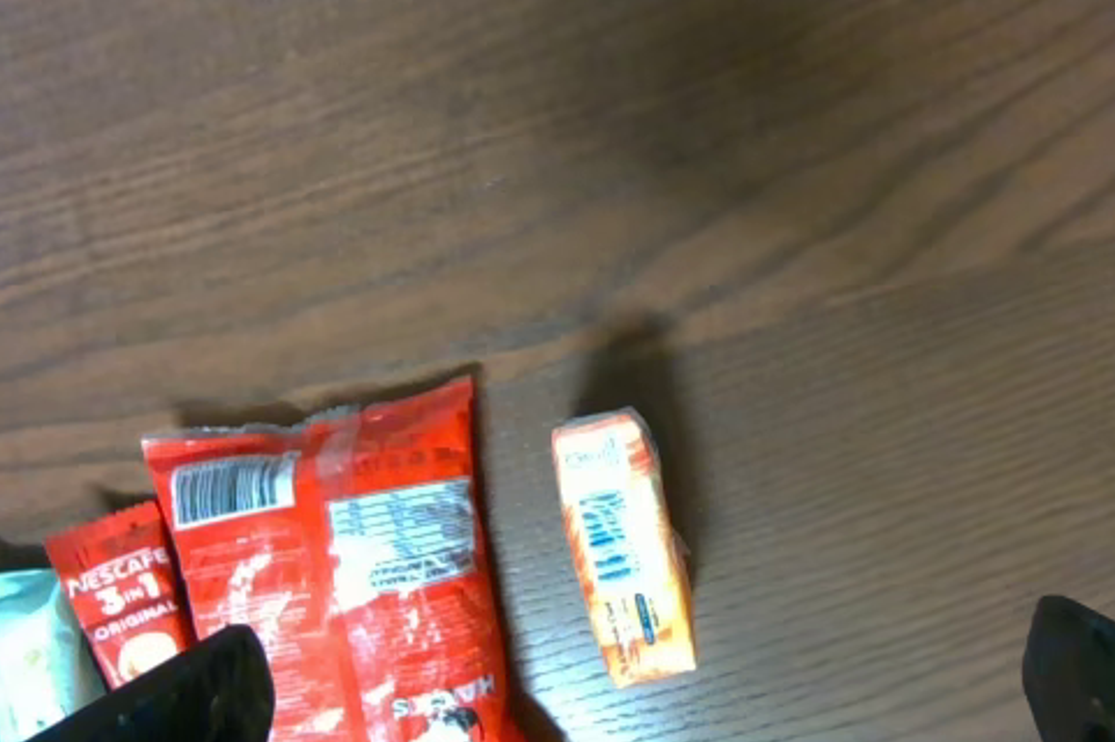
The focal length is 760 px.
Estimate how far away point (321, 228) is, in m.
0.263
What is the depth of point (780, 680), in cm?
25.9
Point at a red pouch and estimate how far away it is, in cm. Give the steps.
Location: (107, 555)
Endpoints: (78, 615), (175, 571)
Apparent size = √((175 − 78)² + (615 − 571)²) = 107 px
Actual size ≈ 3.4 cm
Distance from the camera = focal length × actual size ÷ apparent size = 760 × 3.4 ÷ 107 = 24.1 cm
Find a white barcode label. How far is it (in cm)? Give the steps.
Location: (230, 488)
Endpoints: (172, 499), (293, 477)
Apparent size = √((293 − 172)² + (499 − 477)²) = 123 px
Actual size ≈ 4.0 cm
Distance from the camera = focal length × actual size ÷ apparent size = 760 × 4.0 ÷ 123 = 24.7 cm
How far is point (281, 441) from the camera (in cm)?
25.0
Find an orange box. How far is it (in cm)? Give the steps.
Location: (617, 525)
Endpoints: (592, 415), (657, 679)
Apparent size = √((657 − 592)² + (679 − 415)²) = 272 px
Actual size ≈ 7.7 cm
Distance from the camera = focal length × actual size ÷ apparent size = 760 × 7.7 ÷ 272 = 21.5 cm
